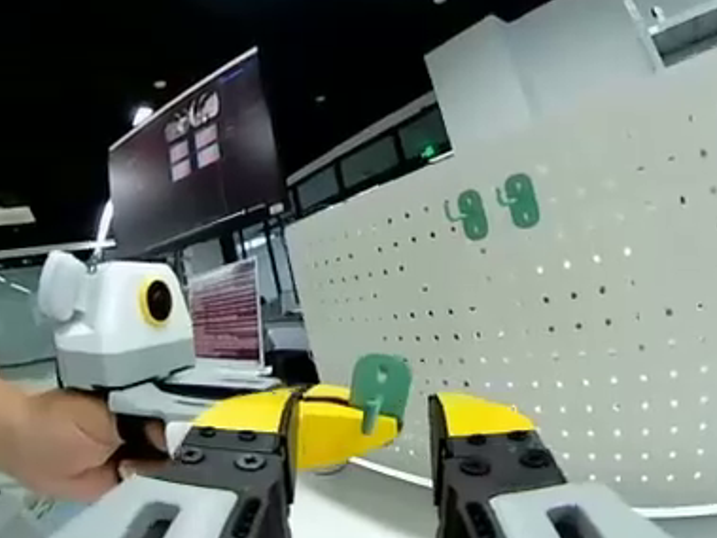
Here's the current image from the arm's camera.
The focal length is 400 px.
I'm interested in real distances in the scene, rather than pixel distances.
The distance from pixel x=262, y=423 to pixel x=468, y=472 is 0.048 metres.
The straight-line distance between pixel x=318, y=245 and pixel x=453, y=476 is 0.463 metres.
Measured from the camera, the closer of pixel x=330, y=154 and pixel x=432, y=116 is pixel x=432, y=116.
The estimated depth of pixel x=468, y=472 from the camera is 0.076 metres.
The scene depth at pixel x=318, y=245 is 0.527 metres.
Comparing pixel x=453, y=476 with pixel x=481, y=76, the object at greater depth is pixel x=481, y=76.
The range from the camera to pixel x=262, y=423 is 0.089 metres.
